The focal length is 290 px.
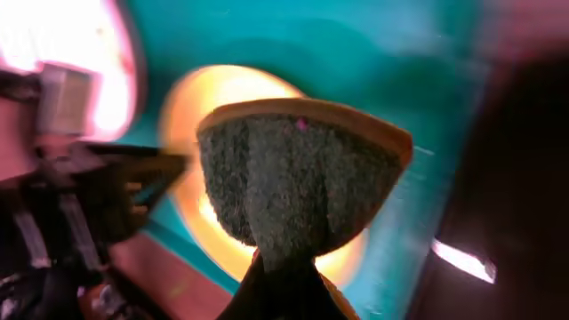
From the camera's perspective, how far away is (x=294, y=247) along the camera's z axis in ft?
0.250

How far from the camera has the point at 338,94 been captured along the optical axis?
16.8 centimetres

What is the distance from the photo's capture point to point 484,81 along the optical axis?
125mm

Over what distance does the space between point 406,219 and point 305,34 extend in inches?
4.82

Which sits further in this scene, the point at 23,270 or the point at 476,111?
the point at 23,270

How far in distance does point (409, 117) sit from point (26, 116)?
22.5 centimetres

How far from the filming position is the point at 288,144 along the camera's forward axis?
0.261 feet

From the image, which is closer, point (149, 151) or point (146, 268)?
point (149, 151)

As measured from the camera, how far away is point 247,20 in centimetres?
18.7

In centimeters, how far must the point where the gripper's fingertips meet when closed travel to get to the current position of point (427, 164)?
9.9

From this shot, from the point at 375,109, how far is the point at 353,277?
12.0cm

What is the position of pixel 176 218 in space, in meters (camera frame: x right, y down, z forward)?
(-0.121, 0.068, 0.330)

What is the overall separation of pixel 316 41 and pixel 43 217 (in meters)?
0.203

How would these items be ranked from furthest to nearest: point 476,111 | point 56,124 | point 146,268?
1. point 146,268
2. point 56,124
3. point 476,111

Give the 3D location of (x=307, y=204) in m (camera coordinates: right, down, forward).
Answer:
(0.007, 0.012, 0.078)

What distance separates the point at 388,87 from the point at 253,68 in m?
0.091

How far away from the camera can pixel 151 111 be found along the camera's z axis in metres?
0.286

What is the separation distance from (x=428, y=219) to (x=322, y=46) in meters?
0.113

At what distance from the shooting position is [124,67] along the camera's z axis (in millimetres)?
270

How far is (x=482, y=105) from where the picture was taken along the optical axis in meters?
0.129

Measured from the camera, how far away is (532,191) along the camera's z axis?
0.128m

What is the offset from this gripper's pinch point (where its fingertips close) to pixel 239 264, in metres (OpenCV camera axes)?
(-0.041, 0.067, 0.183)

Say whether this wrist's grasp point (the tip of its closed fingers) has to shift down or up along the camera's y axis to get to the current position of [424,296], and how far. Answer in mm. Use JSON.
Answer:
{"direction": "down", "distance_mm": 50}

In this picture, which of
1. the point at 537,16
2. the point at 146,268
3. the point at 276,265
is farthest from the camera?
the point at 146,268

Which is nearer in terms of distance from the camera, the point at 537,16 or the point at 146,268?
the point at 537,16

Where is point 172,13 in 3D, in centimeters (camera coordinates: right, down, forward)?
(-8.6, -11.4, 22.5)

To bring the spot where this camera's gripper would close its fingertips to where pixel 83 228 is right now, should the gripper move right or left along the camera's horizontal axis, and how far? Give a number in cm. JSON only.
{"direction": "left", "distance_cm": 13.0}
